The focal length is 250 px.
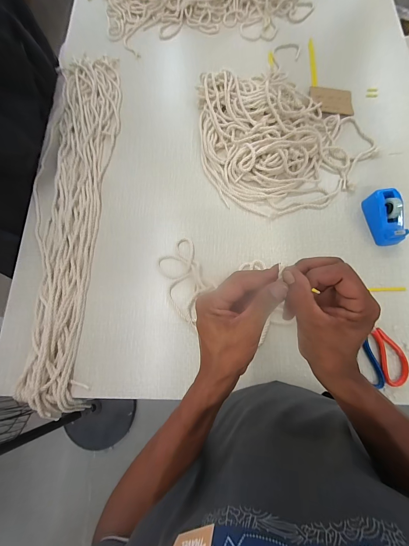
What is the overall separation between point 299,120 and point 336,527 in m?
0.74

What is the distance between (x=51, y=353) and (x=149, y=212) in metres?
0.36

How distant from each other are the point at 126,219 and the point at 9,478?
1.71 metres

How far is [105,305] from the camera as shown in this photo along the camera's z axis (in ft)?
1.77

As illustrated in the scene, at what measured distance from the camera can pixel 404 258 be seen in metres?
0.55

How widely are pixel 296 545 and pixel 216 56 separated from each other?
3.222 ft

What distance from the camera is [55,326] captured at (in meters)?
0.51

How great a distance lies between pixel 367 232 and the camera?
0.56 meters

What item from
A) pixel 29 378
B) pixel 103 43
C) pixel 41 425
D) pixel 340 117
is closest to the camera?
pixel 29 378

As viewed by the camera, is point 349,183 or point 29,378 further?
point 349,183

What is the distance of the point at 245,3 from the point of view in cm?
76.2

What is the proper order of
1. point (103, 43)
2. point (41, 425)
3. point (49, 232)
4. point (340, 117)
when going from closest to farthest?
point (49, 232)
point (340, 117)
point (103, 43)
point (41, 425)

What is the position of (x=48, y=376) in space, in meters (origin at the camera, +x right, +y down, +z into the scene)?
(-0.308, 0.203, 0.489)

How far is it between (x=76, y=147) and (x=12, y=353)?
509 mm

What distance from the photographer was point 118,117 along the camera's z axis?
2.193ft

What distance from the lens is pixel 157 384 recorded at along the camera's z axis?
0.50 metres

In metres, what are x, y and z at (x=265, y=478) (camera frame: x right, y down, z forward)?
(0.053, 0.178, 0.216)

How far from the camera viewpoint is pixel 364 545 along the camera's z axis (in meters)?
0.16

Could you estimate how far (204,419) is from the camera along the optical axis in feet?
0.85

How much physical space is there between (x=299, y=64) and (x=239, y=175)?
42.3cm

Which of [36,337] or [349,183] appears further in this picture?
[349,183]

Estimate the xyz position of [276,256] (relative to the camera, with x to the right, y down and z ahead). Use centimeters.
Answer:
(16.3, -3.7, 55.7)

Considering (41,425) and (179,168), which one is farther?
(41,425)
